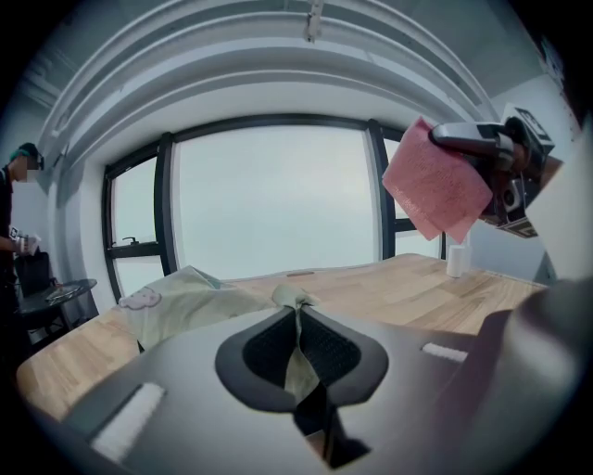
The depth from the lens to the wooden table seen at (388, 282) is 16.0 inches.
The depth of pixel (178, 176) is 32.4 inches.
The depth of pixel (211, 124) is 29.7 inches.
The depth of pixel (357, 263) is 39.8 inches.
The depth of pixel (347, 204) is 38.1 inches.
